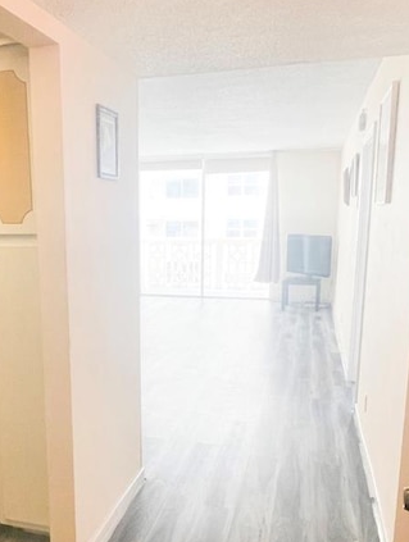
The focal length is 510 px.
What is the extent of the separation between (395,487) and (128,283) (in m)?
1.50

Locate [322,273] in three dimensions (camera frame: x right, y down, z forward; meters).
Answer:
(1.66, 0.08, 7.75)

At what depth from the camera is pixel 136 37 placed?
204 centimetres

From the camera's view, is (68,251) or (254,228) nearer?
(68,251)

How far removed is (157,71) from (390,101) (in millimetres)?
1205

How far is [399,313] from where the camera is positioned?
7.92 feet

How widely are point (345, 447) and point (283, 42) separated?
2.43 metres

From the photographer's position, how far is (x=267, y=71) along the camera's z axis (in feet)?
11.4

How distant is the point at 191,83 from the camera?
149 inches

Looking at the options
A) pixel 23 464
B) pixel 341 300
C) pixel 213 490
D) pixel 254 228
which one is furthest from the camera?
pixel 254 228

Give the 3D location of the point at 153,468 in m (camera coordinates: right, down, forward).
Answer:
(-0.32, 1.21, 2.99)

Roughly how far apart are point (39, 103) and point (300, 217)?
6.77 meters

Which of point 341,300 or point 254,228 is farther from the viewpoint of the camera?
point 254,228

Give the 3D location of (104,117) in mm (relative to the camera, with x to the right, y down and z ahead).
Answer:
(-431, -635, 2181)

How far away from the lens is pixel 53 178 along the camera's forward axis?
6.09 ft

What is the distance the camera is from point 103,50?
2164mm

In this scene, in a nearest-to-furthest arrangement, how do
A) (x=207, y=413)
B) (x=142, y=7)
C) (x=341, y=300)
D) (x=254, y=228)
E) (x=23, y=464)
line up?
(x=142, y=7), (x=23, y=464), (x=207, y=413), (x=341, y=300), (x=254, y=228)

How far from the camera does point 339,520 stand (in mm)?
2511

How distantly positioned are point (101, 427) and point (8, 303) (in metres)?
0.70

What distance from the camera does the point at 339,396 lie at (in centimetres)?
432

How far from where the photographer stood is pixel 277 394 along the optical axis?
4.34 m

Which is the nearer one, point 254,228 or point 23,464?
point 23,464

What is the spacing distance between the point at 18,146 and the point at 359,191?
341 cm
